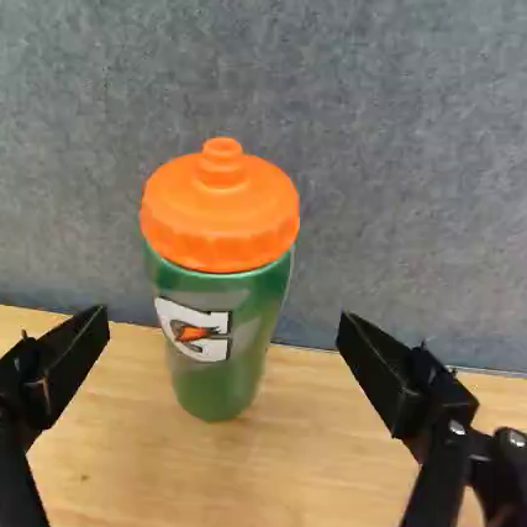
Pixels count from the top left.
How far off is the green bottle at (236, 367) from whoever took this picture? 17.1 centimetres
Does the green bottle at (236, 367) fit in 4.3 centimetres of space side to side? no
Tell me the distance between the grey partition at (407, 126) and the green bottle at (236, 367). 17.0 centimetres
